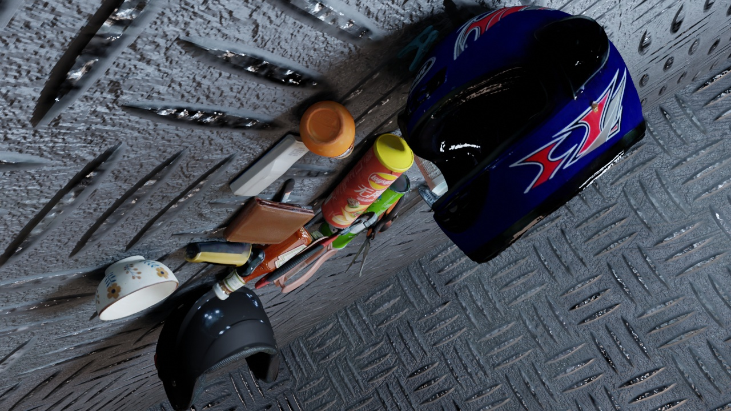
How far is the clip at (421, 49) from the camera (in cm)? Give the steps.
Edges: (398, 58), (432, 25)
Real size parallel to the image plane ≈ 5.6 cm
Size in the image = √((432 - 398)² + (58 - 25)²) = 47 px
Focal length ≈ 520 px
Distance from the camera = focal length · real size / size in the image = 520 · 5.6 / 47 = 62.0 cm
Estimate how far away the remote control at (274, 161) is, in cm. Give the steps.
Edges: (235, 195), (301, 140)
Real size parallel to the image plane ≈ 11.4 cm
Size in the image = √((301 - 235)² + (195 - 140)²) = 86 px
Distance from the camera = focal length · real size / size in the image = 520 · 11.4 / 86 = 68.9 cm
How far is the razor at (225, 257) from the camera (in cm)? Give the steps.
Edges: (188, 244), (260, 264)
Real size parallel to the image plane ≈ 12.6 cm
Size in the image = √((260 - 188)² + (264 - 244)²) = 75 px
Distance from the camera = focal length · real size / size in the image = 520 · 12.6 / 75 = 87.4 cm
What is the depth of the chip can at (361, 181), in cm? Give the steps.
Edges: (324, 219), (405, 141)
Real size parallel to the image plane ≈ 19.6 cm
Size in the image = √((405 - 324)² + (219 - 141)²) = 112 px
Distance from the camera = focal length · real size / size in the image = 520 · 19.6 / 112 = 91.0 cm
